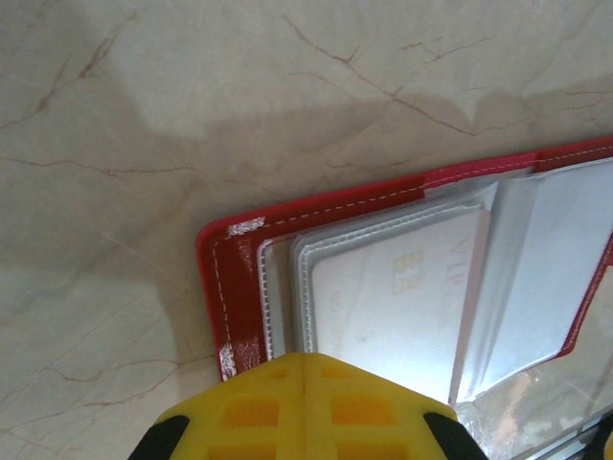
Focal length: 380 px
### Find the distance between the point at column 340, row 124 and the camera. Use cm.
I'd say 8.3 centimeters.

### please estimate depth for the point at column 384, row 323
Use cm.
Estimated at 10.2 centimeters.

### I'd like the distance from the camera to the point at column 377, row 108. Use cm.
Roughly 8.5 centimeters.

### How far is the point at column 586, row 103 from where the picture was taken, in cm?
Around 11.6 centimeters.

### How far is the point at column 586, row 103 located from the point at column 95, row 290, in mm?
About 146 millimeters.

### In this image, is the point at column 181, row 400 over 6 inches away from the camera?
No

